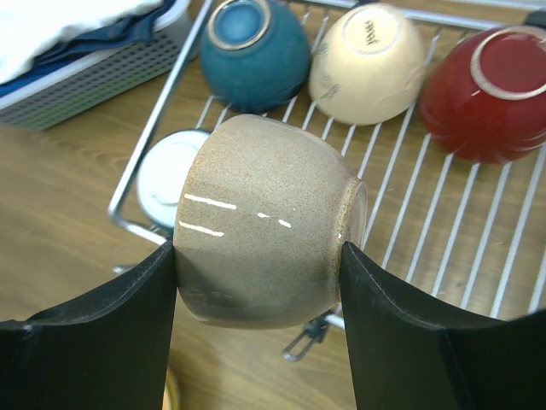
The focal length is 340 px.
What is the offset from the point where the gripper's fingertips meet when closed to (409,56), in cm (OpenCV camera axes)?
(12.1, -14.8, 13.6)

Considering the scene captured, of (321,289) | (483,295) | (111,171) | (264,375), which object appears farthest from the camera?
(111,171)

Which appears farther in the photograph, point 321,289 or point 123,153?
point 123,153

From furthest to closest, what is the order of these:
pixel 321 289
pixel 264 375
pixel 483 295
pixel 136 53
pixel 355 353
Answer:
pixel 136 53 → pixel 264 375 → pixel 483 295 → pixel 321 289 → pixel 355 353

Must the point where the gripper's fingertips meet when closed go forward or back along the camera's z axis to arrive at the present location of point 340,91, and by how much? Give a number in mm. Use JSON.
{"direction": "forward", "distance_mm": 159}

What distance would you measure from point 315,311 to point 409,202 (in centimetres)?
24.3

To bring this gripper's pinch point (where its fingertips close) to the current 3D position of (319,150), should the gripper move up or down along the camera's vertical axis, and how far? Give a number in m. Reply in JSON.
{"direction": "up", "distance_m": 0.044}

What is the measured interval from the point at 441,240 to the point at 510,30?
187mm

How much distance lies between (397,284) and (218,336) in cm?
31.1

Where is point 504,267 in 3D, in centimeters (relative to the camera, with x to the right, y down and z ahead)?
(21.8, 5.8, 31.5)

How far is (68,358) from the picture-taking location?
0.205ft

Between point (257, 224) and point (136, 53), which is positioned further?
point (136, 53)

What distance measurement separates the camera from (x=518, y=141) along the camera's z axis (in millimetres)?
268

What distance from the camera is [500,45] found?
0.831 feet

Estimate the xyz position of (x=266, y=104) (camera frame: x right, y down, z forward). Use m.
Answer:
(-0.009, -0.107, 0.352)

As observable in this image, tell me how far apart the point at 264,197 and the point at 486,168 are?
0.30 meters

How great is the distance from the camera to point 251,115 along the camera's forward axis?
0.542 feet

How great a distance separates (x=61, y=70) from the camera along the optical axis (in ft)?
1.19

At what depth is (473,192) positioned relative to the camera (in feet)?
1.10

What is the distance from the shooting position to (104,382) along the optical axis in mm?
75

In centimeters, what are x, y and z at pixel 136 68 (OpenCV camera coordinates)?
(-17.4, -17.4, 41.8)

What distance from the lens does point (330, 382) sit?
32.9cm

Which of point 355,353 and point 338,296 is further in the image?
point 338,296

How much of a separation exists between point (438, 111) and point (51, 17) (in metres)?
0.41

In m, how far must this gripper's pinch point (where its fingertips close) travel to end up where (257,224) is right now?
0.02

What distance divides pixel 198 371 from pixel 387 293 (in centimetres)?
33.5

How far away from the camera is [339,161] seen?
0.15 metres
